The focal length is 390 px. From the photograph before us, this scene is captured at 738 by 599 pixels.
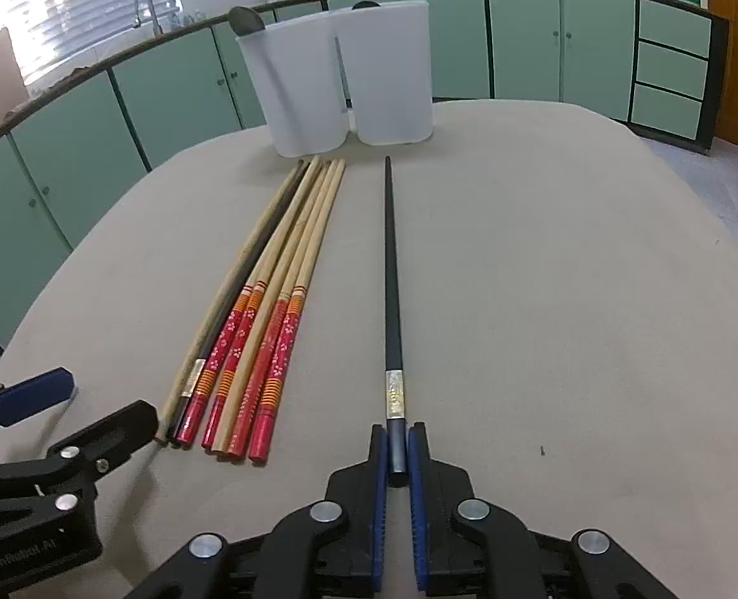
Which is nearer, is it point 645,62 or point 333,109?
point 333,109

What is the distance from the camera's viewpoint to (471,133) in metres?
0.309

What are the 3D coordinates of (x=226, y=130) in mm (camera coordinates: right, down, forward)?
(-639, -763, 1542)

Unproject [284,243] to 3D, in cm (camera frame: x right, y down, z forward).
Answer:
(-5.0, -3.3, 22.3)

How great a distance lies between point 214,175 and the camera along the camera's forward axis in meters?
0.347

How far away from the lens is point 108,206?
1183mm

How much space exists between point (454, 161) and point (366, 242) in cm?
11.3

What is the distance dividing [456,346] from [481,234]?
7.7 cm

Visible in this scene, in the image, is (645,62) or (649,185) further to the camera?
(645,62)

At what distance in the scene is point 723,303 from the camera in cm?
13.5

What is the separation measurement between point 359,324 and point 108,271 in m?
0.229

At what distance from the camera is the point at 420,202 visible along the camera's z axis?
9.19 inches

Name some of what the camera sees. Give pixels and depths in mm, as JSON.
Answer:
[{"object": "single black chopstick", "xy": [392, 283], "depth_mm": 178}]

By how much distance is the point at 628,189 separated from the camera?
21.8 cm

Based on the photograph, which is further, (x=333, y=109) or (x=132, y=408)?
(x=333, y=109)

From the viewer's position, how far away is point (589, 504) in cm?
9.4

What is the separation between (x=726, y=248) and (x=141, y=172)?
1631 millimetres

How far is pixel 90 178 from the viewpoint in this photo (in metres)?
1.084
